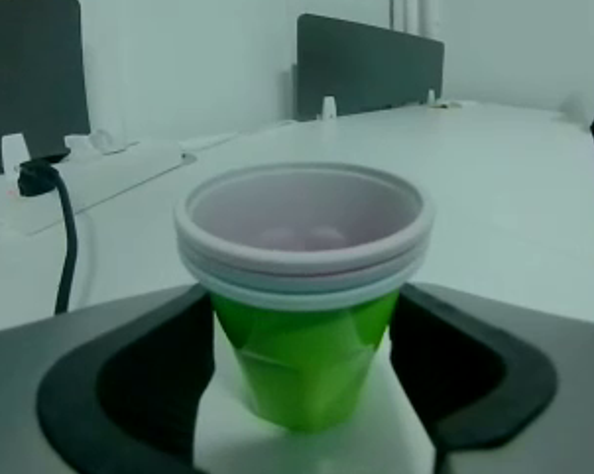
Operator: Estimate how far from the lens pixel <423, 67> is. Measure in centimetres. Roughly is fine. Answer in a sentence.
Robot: The estimated depth of pixel <423, 67> from the camera is 90 centimetres.
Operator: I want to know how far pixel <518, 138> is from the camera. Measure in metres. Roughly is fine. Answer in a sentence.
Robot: The camera is separated from pixel <518, 138> by 0.50 metres.
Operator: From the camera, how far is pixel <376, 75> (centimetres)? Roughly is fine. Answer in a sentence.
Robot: From where the picture was taken, pixel <376, 75> is about 75 centimetres away.
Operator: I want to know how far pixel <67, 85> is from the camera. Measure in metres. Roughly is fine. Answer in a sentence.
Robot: The estimated depth of pixel <67, 85> from the camera is 0.33 metres.
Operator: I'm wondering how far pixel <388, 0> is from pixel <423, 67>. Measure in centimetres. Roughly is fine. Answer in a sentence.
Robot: The vector from pixel <423, 67> to pixel <388, 0> has a length of 30 centimetres.
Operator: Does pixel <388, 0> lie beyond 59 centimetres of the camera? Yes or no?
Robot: Yes.
